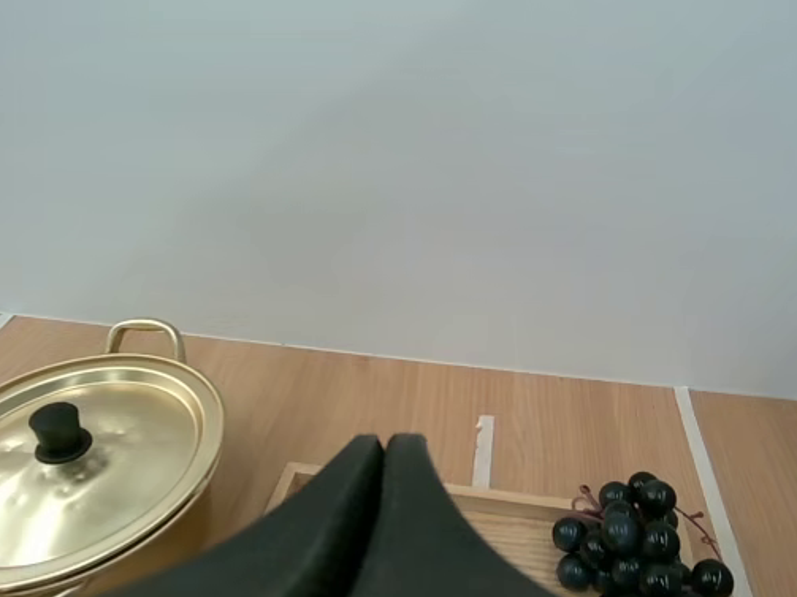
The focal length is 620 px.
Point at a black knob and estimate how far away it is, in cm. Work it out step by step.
Pixel: (64, 441)
Opposite edges: (55, 404), (66, 462)
Span in pixels = √((66 - 55)² + (462 - 404)²) = 59 px
Actual span ≈ 3.2 cm
Distance from the camera = focal length · actual span / span in pixels = 620 · 3.2 / 59 = 33.6 cm
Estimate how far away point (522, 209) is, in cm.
45.2
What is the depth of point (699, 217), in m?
0.439
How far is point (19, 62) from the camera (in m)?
0.429
